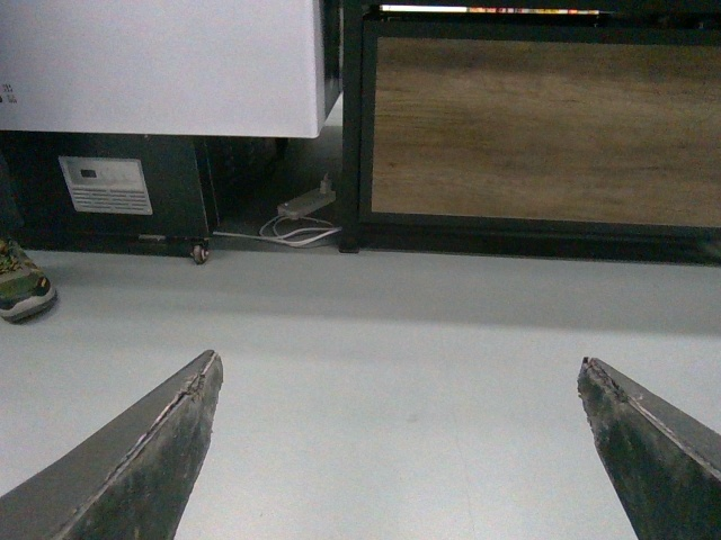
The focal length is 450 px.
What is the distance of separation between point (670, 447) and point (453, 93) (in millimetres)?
1012

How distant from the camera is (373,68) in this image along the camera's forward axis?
96.8 centimetres

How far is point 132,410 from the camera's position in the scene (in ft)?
0.254

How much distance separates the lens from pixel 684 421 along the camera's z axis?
0.076m

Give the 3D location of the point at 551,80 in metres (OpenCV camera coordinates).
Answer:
(0.409, -0.415, 0.951)

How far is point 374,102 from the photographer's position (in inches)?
39.47

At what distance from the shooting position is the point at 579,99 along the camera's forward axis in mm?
965

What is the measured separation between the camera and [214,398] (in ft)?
0.320

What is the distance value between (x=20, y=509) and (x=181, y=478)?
0.094ft

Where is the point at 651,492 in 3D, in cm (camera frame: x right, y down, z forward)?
(5.2, 3.8, 7.9)

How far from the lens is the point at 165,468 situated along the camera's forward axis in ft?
0.253

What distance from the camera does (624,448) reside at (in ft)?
0.278

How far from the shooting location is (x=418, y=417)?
750mm

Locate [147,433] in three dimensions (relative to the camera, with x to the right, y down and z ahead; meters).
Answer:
(-0.034, 0.026, 0.072)
